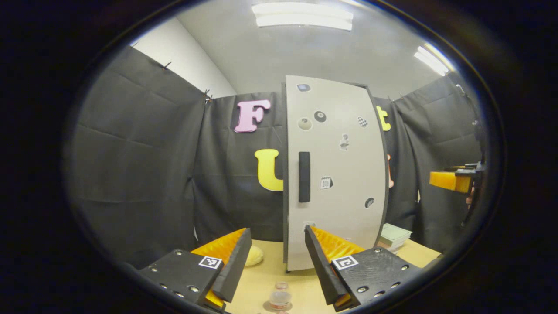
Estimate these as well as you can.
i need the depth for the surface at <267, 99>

0.837 meters

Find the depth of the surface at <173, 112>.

0.607 meters

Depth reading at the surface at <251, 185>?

0.753 meters

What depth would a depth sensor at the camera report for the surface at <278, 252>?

0.487 meters

